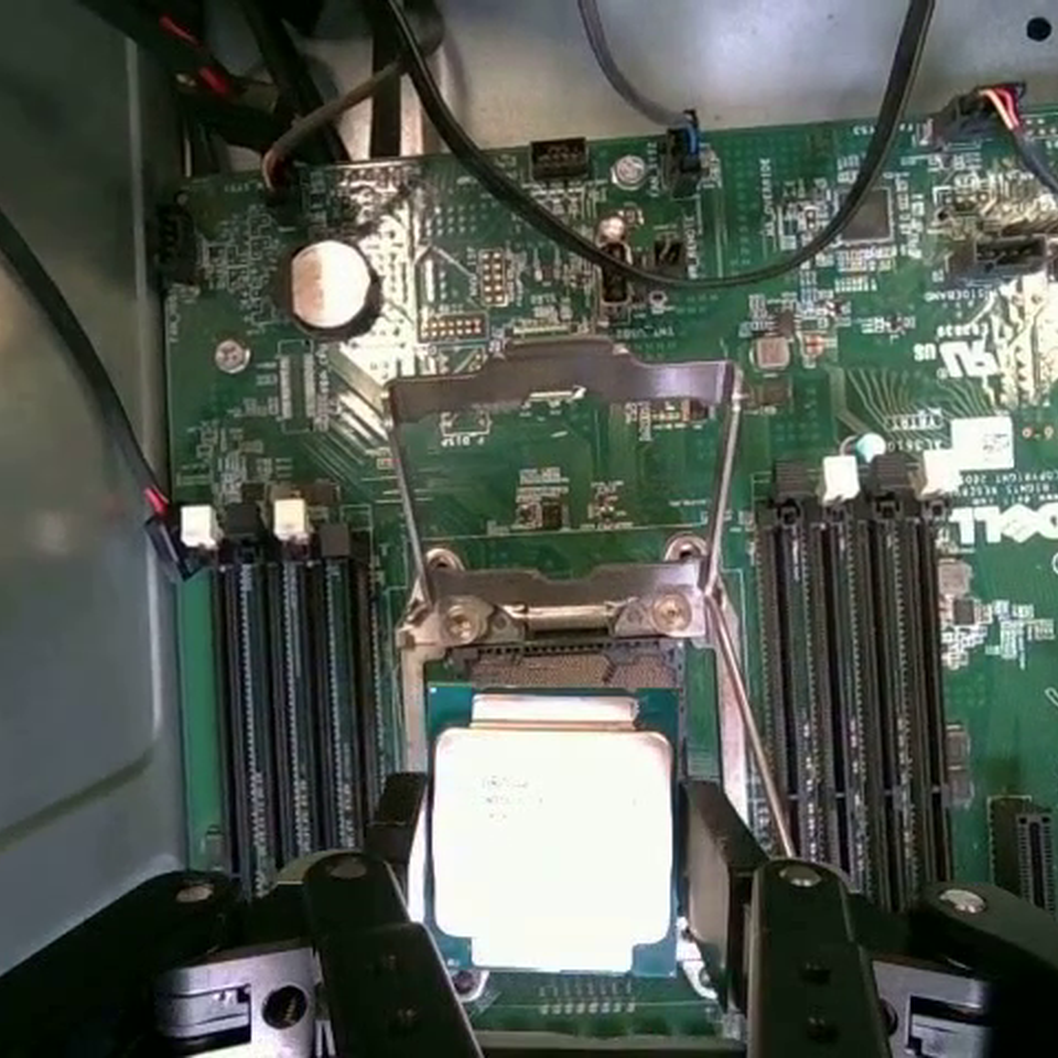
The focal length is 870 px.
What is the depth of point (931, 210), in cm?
19.3
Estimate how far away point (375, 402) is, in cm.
20.1
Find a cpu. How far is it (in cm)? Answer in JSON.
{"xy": [549, 849], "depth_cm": 13.9}
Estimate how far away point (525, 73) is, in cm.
21.4
